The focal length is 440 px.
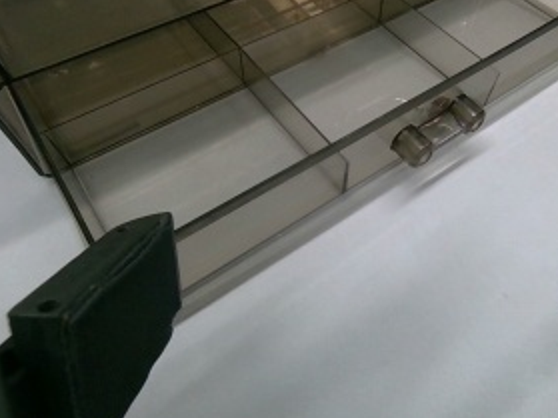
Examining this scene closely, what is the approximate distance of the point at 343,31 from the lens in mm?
190

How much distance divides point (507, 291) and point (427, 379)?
0.038 metres

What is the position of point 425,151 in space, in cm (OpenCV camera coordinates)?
(4.7, -1.9, 13.5)

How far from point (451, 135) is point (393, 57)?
2.46 inches

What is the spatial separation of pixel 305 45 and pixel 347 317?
118mm

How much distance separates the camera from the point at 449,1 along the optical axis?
208 millimetres

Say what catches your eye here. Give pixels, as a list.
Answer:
- small clear bar handle [441, 131]

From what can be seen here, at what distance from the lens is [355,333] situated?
0.123 m

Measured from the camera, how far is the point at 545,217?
138mm

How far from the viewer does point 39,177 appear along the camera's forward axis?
0.537 ft

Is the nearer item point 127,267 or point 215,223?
point 127,267

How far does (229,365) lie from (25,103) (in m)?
0.102

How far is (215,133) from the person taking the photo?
0.169m

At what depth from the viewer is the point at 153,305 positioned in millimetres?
80

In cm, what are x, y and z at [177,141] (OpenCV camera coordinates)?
(-3.8, -2.6, 16.8)

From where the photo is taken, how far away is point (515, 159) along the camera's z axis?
152 mm

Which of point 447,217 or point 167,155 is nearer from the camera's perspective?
point 447,217

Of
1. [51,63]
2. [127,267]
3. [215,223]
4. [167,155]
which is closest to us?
[127,267]
